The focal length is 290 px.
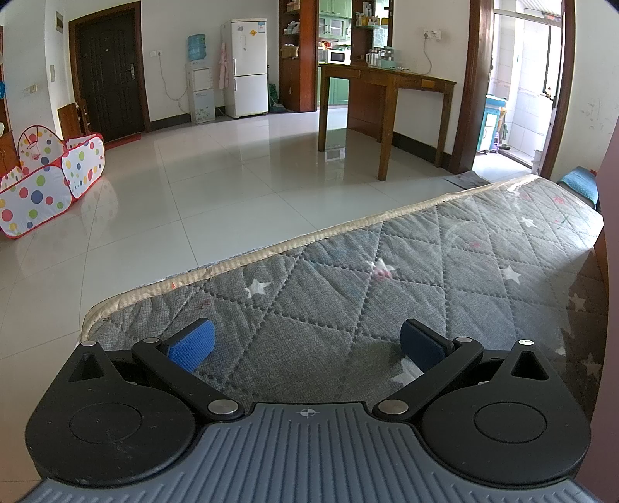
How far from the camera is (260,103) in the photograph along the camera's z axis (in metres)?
3.61

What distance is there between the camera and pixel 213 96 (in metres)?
3.50

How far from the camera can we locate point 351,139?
8.926ft

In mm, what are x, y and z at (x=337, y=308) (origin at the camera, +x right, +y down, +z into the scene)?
(17, 34, 175)

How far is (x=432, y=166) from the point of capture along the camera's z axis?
227.9 centimetres

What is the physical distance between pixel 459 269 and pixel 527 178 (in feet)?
1.19

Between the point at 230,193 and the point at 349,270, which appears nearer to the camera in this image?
the point at 349,270

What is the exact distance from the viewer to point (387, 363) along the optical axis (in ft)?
0.47

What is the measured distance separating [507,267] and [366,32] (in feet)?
11.42

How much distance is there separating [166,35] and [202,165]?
8.652 feet

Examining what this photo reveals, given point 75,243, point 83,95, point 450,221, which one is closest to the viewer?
point 450,221

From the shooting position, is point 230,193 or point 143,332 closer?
point 143,332

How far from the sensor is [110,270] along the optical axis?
1.15 m

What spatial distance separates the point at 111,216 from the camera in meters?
1.55

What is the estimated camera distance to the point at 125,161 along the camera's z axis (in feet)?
7.91

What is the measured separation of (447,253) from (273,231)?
1.25m

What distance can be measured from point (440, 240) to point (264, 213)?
1.39 meters

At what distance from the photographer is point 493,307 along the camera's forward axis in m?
0.17

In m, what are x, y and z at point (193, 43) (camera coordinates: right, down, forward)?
(-1.595, -2.895, 2.990)

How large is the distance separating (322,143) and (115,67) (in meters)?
3.33

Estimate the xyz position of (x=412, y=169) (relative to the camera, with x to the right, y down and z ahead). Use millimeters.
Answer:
(850, -683, 2186)

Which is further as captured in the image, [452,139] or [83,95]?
[83,95]

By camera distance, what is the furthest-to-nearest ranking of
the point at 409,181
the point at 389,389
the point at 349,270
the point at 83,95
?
the point at 83,95 → the point at 409,181 → the point at 349,270 → the point at 389,389
